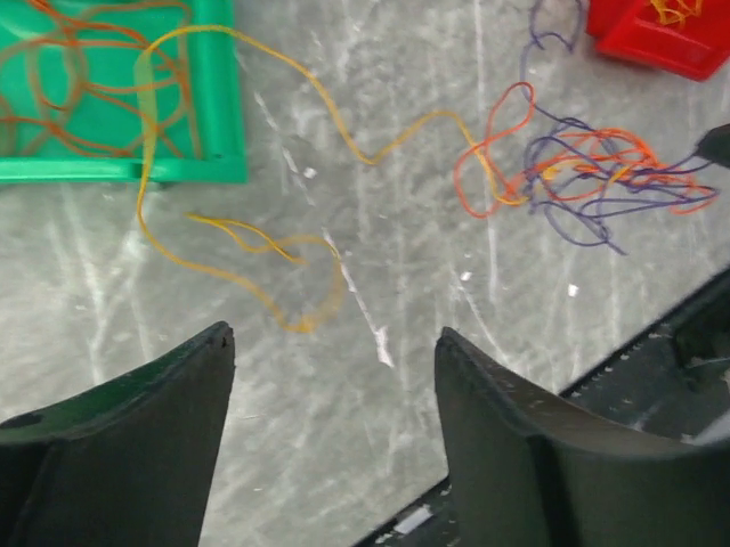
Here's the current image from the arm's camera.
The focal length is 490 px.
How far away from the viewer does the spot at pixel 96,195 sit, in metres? 0.286 metres
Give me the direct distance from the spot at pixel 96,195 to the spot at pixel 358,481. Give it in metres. 0.262 metres
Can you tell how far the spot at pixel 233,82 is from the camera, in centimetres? 27.8 centimetres
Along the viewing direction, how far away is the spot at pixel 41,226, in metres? 0.276 metres
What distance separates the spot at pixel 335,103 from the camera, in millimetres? 335 millimetres
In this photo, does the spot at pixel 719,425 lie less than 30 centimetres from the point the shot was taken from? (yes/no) no
